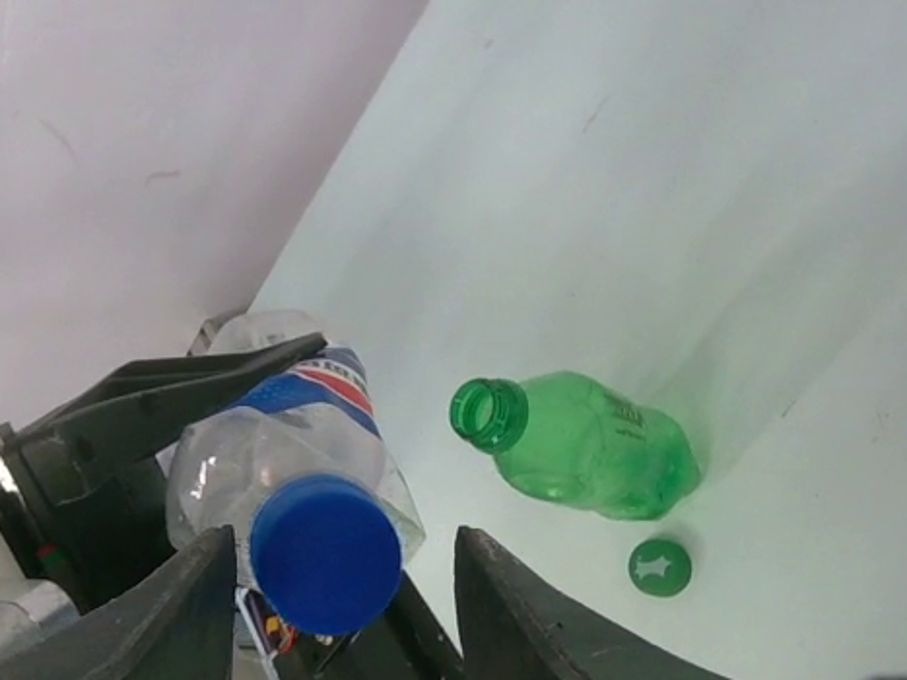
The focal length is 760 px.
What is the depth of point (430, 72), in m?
0.631
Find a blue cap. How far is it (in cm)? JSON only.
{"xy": [327, 556], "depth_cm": 15.0}
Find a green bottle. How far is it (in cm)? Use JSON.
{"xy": [568, 442], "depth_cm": 32.8}
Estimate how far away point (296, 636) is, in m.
0.603
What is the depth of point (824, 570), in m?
0.347
